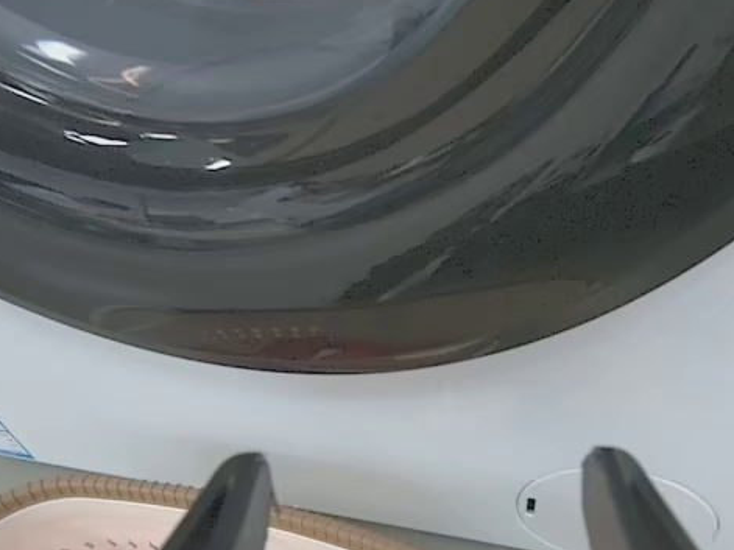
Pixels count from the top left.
Taking depth into account, what's the distance between point (81, 282) and point (653, 212)?
(A) 233 mm
(B) 62 mm
(C) 452 mm
(D) 120 mm
(A) 233 mm
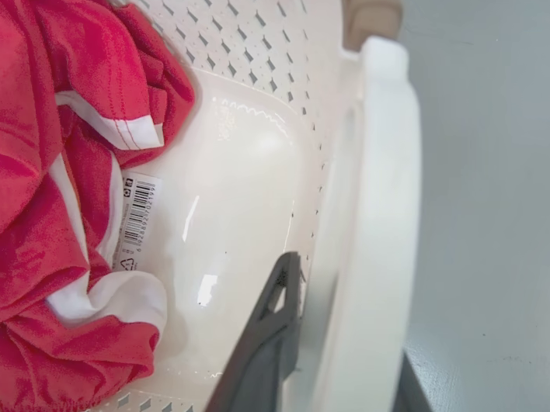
Taking depth into account, what's the distance between point (535, 101) and point (542, 213)?
(A) 37 mm
(B) 59 mm
(C) 23 mm
(D) 95 mm
(B) 59 mm
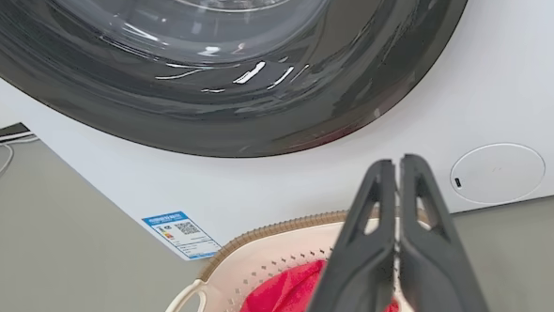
Taking depth into account, what's the distance between point (213, 54) and point (7, 164)?
(A) 3476 mm
(B) 673 mm
(C) 1164 mm
(D) 2011 mm
(C) 1164 mm
